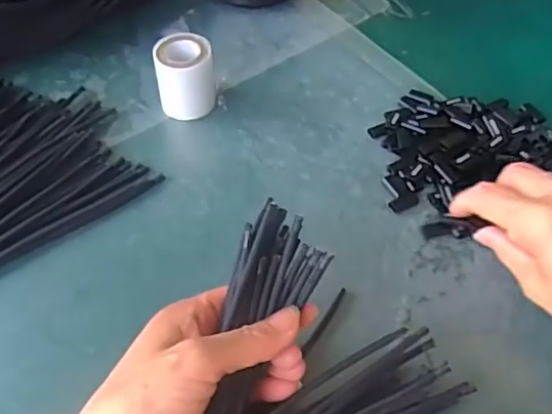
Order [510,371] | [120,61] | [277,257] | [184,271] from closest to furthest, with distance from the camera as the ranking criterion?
[277,257] → [510,371] → [184,271] → [120,61]

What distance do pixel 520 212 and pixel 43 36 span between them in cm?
41.0

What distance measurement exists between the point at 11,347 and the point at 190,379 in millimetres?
157

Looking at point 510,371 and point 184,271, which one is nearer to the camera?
point 510,371

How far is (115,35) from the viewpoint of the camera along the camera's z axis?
546mm

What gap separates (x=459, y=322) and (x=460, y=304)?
0.012m

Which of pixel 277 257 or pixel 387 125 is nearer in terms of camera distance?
pixel 277 257

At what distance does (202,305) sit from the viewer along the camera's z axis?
307mm

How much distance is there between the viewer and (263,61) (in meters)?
0.521

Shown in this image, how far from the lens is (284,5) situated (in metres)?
0.582

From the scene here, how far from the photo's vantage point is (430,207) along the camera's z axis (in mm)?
422

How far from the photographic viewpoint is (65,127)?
460 mm

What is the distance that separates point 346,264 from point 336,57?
0.212m

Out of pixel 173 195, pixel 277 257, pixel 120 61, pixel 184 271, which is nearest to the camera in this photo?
pixel 277 257

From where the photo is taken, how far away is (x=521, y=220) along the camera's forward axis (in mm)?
335

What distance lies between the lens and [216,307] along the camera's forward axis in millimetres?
311

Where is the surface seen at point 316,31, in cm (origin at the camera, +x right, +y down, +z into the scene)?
(3.7, -15.9, 55.1)

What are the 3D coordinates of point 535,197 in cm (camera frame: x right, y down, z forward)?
(14.2, -0.5, 34.3)

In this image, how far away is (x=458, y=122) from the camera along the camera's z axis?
1.496 feet

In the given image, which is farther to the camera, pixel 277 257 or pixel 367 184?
pixel 367 184

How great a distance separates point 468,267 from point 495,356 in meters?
0.061

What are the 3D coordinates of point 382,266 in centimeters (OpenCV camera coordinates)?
(6.8, 3.8, 39.3)

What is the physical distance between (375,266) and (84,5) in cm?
34.4
